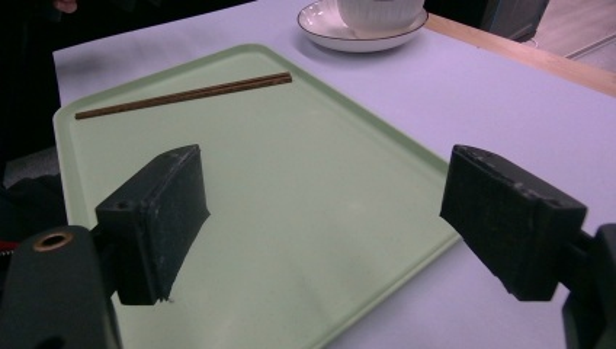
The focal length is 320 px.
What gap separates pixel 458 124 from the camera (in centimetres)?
30.2

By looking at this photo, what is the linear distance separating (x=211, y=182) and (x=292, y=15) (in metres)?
0.417

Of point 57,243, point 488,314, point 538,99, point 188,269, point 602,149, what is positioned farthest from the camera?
point 538,99

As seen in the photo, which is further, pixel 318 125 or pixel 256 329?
pixel 318 125

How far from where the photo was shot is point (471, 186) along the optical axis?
3.56 inches

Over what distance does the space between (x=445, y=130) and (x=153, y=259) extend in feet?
0.932

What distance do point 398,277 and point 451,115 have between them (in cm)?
19.1

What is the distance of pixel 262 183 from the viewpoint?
0.261m

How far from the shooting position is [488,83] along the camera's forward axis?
0.349 meters

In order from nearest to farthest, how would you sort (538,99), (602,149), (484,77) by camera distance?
(602,149) → (538,99) → (484,77)

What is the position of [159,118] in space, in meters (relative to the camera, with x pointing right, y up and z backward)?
(-0.162, 0.061, -0.344)

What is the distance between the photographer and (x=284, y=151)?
286 millimetres

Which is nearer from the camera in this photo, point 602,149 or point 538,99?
point 602,149

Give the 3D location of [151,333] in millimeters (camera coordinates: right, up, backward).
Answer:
(-91, -93, -183)

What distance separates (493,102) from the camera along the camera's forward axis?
1.061ft

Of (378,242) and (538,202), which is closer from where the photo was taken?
(538,202)

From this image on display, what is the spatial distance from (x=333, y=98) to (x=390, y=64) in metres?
0.111

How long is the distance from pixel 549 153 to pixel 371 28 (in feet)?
0.891

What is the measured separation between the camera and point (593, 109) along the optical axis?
11.89 inches

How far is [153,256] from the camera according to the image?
7.4 cm

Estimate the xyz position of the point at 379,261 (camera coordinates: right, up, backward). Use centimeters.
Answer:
(4.7, -5.6, -20.3)

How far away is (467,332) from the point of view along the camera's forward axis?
17.1 centimetres

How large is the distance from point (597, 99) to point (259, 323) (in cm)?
37.8
